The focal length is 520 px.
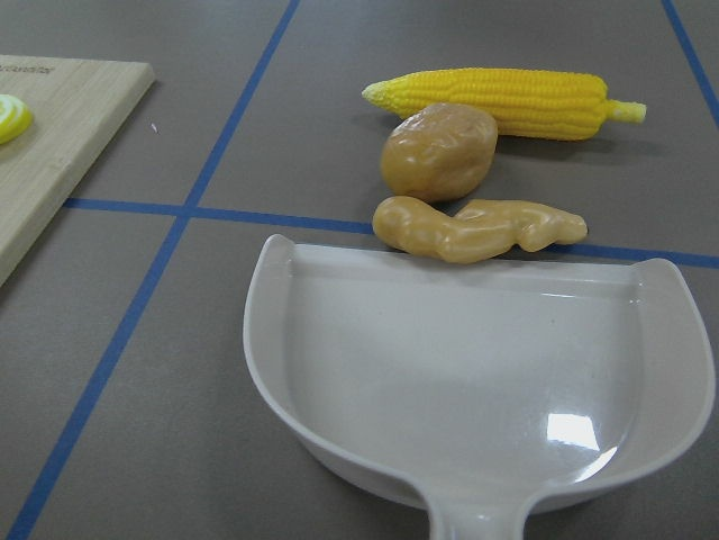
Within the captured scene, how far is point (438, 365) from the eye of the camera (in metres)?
0.29

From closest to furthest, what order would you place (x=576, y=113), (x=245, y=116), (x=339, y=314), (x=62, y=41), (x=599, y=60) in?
(x=339, y=314) → (x=576, y=113) → (x=245, y=116) → (x=599, y=60) → (x=62, y=41)

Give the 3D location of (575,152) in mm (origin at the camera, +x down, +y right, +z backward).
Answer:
(-92, 165, -400)

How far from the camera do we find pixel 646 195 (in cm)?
36.8

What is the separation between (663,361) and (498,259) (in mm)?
109

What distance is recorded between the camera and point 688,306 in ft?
0.87

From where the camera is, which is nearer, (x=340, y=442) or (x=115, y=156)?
(x=340, y=442)

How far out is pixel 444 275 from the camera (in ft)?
1.06

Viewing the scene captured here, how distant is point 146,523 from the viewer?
244 millimetres

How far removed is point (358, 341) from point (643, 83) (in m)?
0.36

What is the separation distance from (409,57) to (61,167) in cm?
31.4

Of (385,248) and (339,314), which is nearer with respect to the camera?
(339,314)

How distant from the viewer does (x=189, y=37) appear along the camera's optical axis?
0.53m

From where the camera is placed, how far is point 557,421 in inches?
10.48

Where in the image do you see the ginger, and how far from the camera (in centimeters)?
[471, 225], 31.7 centimeters

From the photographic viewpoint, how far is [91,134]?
1.341 feet

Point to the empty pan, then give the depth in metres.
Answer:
(471,371), 0.285 metres

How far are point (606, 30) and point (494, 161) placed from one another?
23.9 centimetres

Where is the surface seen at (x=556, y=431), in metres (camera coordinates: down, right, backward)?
(0.080, 0.099, -0.263)
